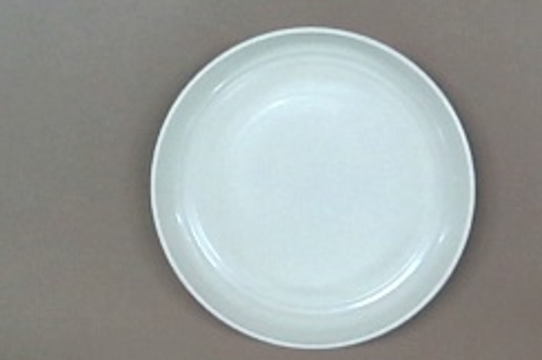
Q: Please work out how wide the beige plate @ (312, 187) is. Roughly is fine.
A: Somewhere near 198 mm.
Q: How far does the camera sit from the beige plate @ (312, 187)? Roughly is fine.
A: The camera is 548 mm from the beige plate @ (312, 187).
